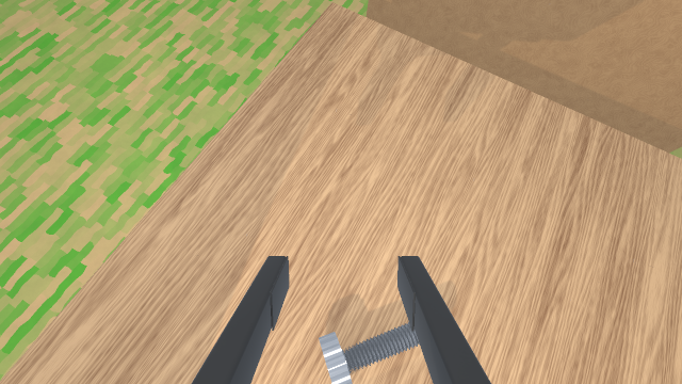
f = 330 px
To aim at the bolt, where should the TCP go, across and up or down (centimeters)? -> right: 1.7; down: 10.1
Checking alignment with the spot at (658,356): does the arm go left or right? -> right
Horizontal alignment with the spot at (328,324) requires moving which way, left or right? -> left
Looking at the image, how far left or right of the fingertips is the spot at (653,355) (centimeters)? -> right: 28.4
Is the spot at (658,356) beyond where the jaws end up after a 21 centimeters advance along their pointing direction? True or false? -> False.
